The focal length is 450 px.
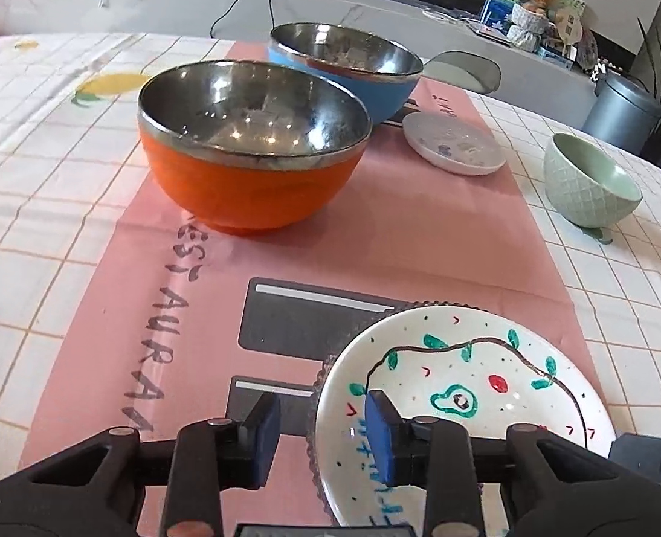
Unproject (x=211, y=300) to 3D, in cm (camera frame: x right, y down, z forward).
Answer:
(-5.8, 1.5, 21.3)

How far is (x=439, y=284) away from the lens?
10.10 inches

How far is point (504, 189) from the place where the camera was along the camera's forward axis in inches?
14.13

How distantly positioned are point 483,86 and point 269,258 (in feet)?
4.032

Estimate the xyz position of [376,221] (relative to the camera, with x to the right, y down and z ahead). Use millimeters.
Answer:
(29, -30, 285)

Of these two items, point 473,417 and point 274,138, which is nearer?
point 473,417

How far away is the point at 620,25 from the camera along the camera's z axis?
139.3cm

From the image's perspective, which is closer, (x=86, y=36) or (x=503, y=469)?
(x=503, y=469)

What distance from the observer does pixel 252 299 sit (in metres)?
0.219

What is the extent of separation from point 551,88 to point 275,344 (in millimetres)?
1632

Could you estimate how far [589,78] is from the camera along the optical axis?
55.40 inches

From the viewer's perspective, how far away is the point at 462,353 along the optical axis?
203 millimetres

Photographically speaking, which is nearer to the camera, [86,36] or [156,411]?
[156,411]

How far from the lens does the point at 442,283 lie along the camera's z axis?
25.7cm

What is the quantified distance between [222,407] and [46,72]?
1.350 feet

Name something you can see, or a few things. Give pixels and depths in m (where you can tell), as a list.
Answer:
- white painted plate [473, 374]: 0.198 m
- small white plate [454, 142]: 0.393 m
- green bowl [591, 181]
- orange steel-lined bowl [253, 145]
- blue bowl [346, 67]

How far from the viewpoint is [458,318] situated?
0.696 ft

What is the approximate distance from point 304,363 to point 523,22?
1671 mm
